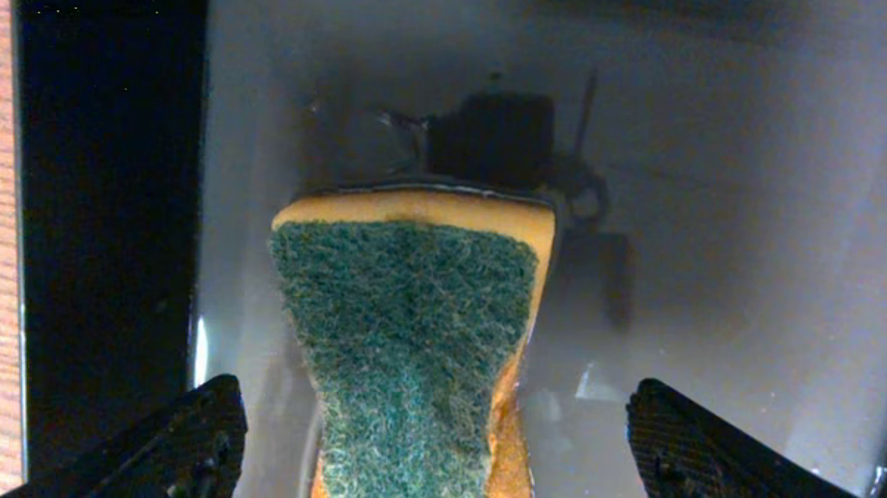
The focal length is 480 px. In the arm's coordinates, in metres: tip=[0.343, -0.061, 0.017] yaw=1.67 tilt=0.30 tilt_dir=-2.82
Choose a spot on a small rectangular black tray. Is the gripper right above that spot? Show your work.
Small rectangular black tray: pixel (699, 145)
Going straight down, the gripper lands at: (431, 402)
Gap right in the image ≈ 0.057 m
Gap up in the image ≈ 0.051 m
Image right, in the arm's axes = (cos(yaw), sin(yaw)) = (cos(1.67), sin(1.67)) = (-0.099, 0.995)
Image up, in the arm's axes = (-sin(yaw), cos(yaw)) = (-0.995, -0.099)
Move = gap right * image right + gap up * image up = 0.057 * (-0.099, 0.995) + 0.051 * (-0.995, -0.099) = (-0.056, 0.052) m
Goal = tip + move = (0.343, -0.061) + (-0.056, 0.052) = (0.287, -0.009) m
Distance to move = sqrt((-0.056)^2 + 0.052^2) = 0.076 m
Lined up (within 0.02 m)? 0.076 >= 0.02, so no
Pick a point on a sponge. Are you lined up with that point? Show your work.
Sponge: pixel (411, 338)
Going straight down, the gripper lands at: (431, 402)
Gap right in the image ≈ -0.004 m
Gap up in the image ≈ 0.014 m
Image right, in the arm's axes = (cos(yaw), sin(yaw)) = (cos(1.67), sin(1.67)) = (-0.099, 0.995)
Image up, in the arm's axes = (-sin(yaw), cos(yaw)) = (-0.995, -0.099)
Move = gap right * image right + gap up * image up = -0.004 * (-0.099, 0.995) + 0.014 * (-0.995, -0.099) = (-0.014, -0.005) m
Goal = tip + move = (0.343, -0.061) + (-0.014, -0.005) = (0.329, -0.066) m
Distance to move = sqrt((-0.014)^2 + (-0.005)^2) = 0.015 m
Lined up (within 0.02 m)? 0.015 < 0.02, so yes
